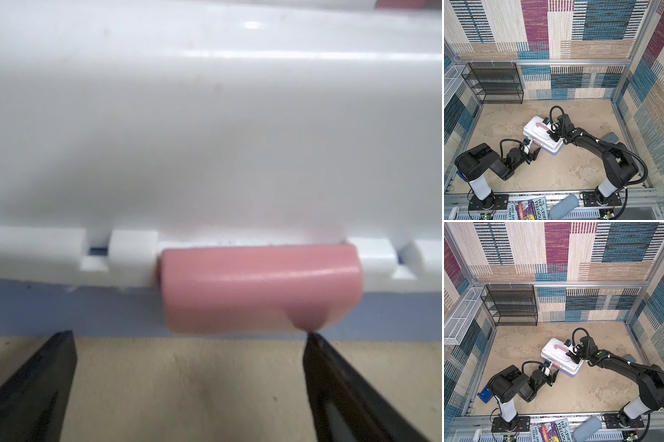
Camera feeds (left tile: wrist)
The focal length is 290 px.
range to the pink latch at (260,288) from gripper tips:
0.043 m
